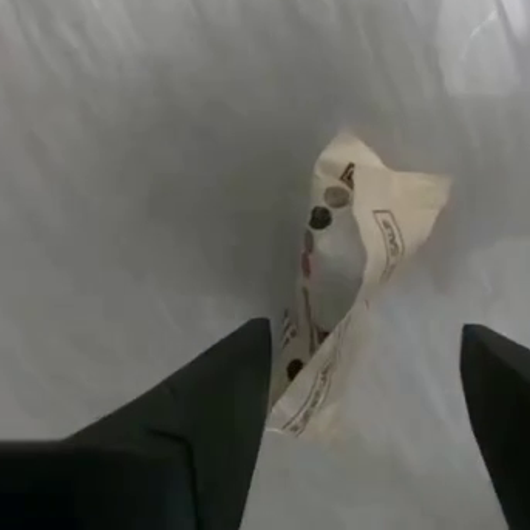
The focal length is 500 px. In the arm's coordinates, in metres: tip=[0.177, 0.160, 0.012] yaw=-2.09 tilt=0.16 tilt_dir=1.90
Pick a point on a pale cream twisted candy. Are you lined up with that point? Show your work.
Pale cream twisted candy: at (337, 275)
Going straight down, the gripper lands at: (374, 302)
Offset right in the picture ≈ -0.007 m
Offset up in the picture ≈ 0.019 m
Picture right, in the arm's axes = (cos(yaw), sin(yaw)) = (cos(-2.09), sin(-2.09)) = (-0.496, -0.868)
Picture up, in the arm's axes = (-sin(yaw), cos(yaw)) = (0.868, -0.496)
Move = offset right × picture right + offset up × picture up = -0.007 × (-0.496, -0.868) + 0.019 × (0.868, -0.496) = (0.020, -0.003) m
Goal = tip + move = (0.177, 0.160) + (0.020, -0.003) = (0.197, 0.157) m
Length of the move = √(0.020² + (-0.003)²) = 0.02022 m
Lined up (within 0.02 m)? 0.02022 ≥ 0.02, so no
